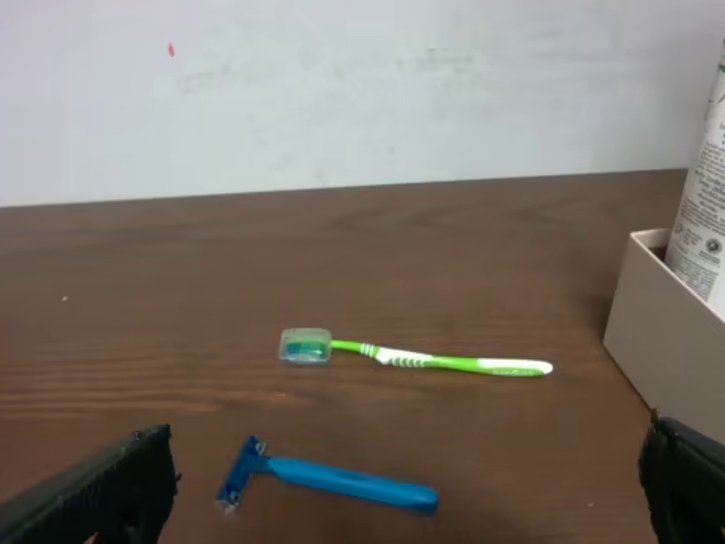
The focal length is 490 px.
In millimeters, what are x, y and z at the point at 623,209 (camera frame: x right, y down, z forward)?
(282, -68, 510)

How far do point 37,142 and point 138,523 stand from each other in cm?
61.6

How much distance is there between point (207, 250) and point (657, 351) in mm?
400

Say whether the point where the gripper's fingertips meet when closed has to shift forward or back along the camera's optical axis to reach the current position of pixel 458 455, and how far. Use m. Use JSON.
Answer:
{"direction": "forward", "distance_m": 0.183}

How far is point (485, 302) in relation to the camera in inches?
15.53

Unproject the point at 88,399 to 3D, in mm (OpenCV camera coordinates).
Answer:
(-182, 85, 339)

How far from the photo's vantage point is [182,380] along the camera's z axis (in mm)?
347

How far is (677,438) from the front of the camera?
7.4cm

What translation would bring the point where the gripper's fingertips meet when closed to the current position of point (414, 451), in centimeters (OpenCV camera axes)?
(2.5, 7.0, 18.8)

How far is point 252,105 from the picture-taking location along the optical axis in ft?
1.805

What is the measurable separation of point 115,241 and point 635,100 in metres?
0.596

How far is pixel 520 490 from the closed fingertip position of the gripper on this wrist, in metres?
0.198

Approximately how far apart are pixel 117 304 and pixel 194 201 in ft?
0.662

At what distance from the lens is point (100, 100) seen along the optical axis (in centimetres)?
54.8

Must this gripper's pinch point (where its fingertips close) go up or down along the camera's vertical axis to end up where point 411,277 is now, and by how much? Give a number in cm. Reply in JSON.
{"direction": "up", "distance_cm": 2.9}

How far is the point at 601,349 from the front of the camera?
33.9cm

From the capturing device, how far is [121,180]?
1.965ft

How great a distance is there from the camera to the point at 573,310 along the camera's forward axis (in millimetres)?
377

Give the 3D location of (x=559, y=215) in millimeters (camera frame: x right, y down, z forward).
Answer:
(211, -61, 510)

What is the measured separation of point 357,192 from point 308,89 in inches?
4.98

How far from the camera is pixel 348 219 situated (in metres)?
0.531

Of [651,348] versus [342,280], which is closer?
[651,348]

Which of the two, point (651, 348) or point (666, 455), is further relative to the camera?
point (651, 348)

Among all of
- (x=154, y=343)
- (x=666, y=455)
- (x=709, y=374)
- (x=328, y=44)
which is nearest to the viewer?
(x=666, y=455)

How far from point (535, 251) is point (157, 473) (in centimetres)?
41.7

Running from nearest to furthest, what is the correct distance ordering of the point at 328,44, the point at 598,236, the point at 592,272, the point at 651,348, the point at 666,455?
the point at 666,455
the point at 651,348
the point at 592,272
the point at 598,236
the point at 328,44

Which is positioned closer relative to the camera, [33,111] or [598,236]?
[598,236]
